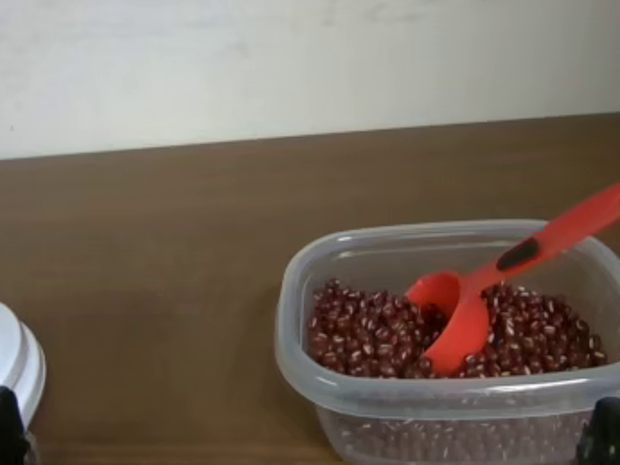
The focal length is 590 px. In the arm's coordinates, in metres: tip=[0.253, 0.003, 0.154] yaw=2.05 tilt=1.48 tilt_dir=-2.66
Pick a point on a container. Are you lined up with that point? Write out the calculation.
Container: pixel (469, 394)
Spot straight below the gripper: below the image
Gap right in the image ≈ 0.050 m
Gap up in the image ≈ 0.089 m
Image right, in the arm's axes = (cos(yaw), sin(yaw)) = (cos(2.05), sin(2.05)) = (-0.461, 0.887)
Image up, in the arm's axes = (-sin(yaw), cos(yaw)) = (-0.887, -0.461)
Move = gap right · image right + gap up · image up = 0.050 · (-0.461, 0.887) + 0.089 · (-0.887, -0.461) = (-0.102, 0.003) m
Goal = tip + move = (0.253, 0.003) + (-0.102, 0.003) = (0.151, 0.006) m
Distance to move = √((-0.102)² + 0.003²) = 0.102 m
Lined up (within 0.02 m)? 0.102 ≥ 0.02, so no
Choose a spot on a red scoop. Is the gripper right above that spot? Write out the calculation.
Red scoop: pixel (529, 263)
Spot straight below the gripper: below the image
Gap right in the image ≈ 0.087 m
Gap up in the image ≈ 0.141 m
Image right, in the arm's axes = (cos(yaw), sin(yaw)) = (cos(2.05), sin(2.05)) = (-0.461, 0.887)
Image up, in the arm's axes = (-sin(yaw), cos(yaw)) = (-0.887, -0.461)
Move = gap right · image right + gap up · image up = 0.087 · (-0.461, 0.887) + 0.141 · (-0.887, -0.461) = (-0.165, 0.012) m
Goal = tip + move = (0.253, 0.003) + (-0.165, 0.012) = (0.088, 0.015) m
Distance to move = √((-0.165)² + 0.012²) = 0.165 m
Lined up (within 0.02 m)? 0.165 ≥ 0.02, so no
